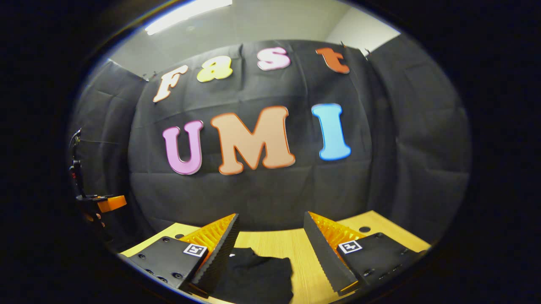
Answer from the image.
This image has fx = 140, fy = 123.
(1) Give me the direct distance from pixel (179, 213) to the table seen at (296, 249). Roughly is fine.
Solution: The distance is about 625 mm.
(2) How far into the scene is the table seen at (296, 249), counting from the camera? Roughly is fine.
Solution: I'd estimate 408 mm.
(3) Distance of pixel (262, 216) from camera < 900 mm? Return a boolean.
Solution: true
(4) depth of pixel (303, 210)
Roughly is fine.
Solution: Somewhere near 573 mm.
